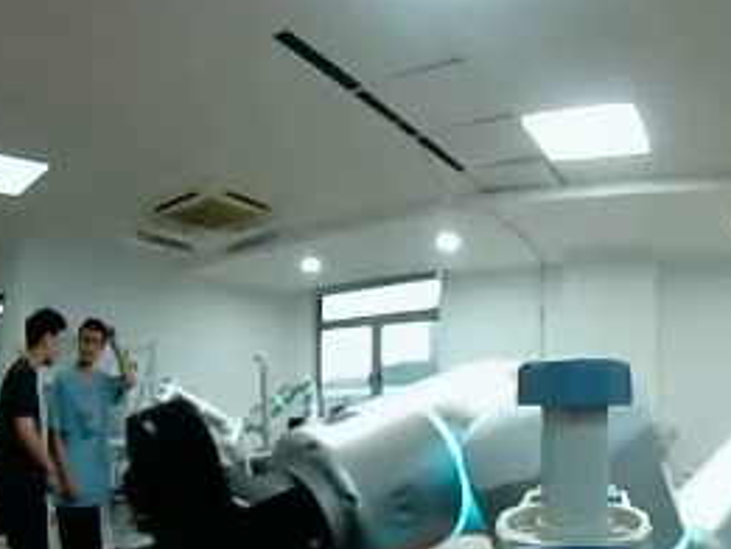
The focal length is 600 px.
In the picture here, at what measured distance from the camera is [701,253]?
4.699m

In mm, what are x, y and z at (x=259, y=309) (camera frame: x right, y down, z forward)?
(-1156, 324, 6415)

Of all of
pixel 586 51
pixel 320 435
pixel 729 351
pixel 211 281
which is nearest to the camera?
pixel 320 435

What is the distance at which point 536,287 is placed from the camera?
5.505 meters

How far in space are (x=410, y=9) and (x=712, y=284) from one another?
3.896 metres

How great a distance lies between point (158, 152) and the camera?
10.925ft

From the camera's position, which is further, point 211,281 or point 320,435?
point 211,281

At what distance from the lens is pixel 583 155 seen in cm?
331.1

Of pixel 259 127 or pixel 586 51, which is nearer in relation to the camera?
pixel 586 51

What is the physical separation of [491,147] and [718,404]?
3042mm

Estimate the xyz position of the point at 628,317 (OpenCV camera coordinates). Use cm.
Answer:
(228.4, 33.4, 484.7)

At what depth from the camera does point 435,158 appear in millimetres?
3583

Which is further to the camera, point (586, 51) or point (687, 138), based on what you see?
point (687, 138)

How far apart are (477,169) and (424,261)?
1.986 meters

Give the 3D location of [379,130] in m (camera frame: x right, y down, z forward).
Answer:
(0.036, -0.796, 3.251)

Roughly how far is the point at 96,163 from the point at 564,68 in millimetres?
2630

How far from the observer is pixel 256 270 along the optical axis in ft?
19.179

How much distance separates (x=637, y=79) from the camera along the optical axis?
251.7 cm

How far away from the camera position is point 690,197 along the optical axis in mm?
3586

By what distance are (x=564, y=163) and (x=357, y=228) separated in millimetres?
1671

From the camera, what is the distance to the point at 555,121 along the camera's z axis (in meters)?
2.961

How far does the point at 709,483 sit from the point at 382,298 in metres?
6.029

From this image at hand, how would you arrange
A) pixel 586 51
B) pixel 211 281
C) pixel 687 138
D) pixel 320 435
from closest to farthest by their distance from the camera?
pixel 320 435 < pixel 586 51 < pixel 687 138 < pixel 211 281
